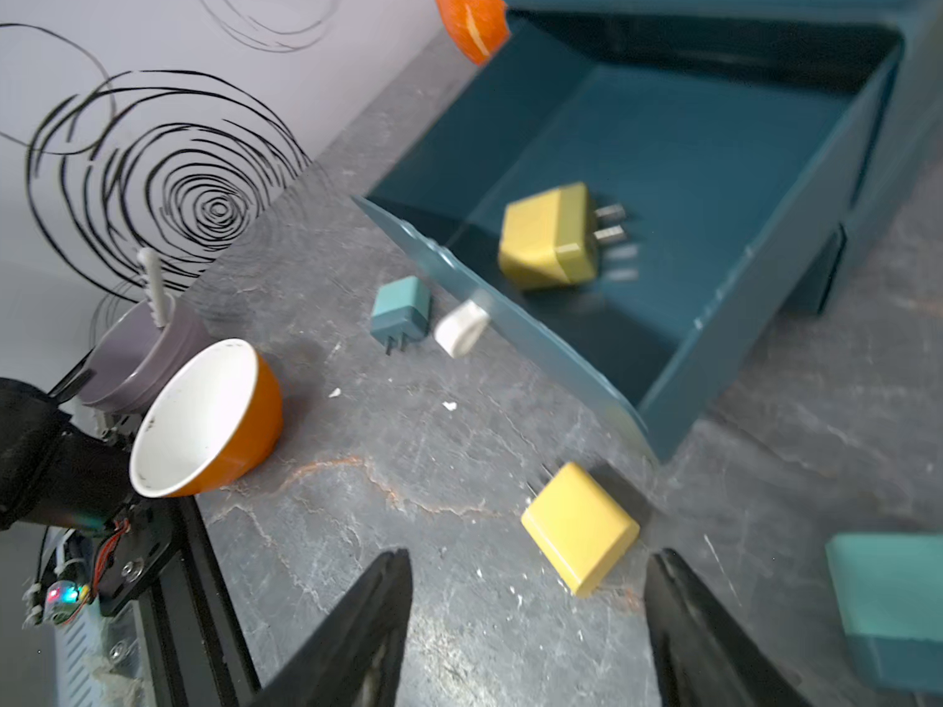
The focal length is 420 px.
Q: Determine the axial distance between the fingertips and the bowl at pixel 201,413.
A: 22.2 cm from the fingertips.
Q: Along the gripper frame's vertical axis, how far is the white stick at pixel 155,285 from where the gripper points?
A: Move the gripper 3.5 cm down.
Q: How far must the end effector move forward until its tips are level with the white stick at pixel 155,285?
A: 26.1 cm in the pointing direction.
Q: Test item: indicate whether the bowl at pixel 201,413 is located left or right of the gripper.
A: Left, no doubt.
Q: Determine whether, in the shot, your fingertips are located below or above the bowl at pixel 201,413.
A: In the shot, the fingertips are below the bowl at pixel 201,413.
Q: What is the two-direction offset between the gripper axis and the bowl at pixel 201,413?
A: You'd move 27.7 cm left and 12.7 cm down.
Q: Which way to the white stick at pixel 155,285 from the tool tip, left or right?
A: Left!
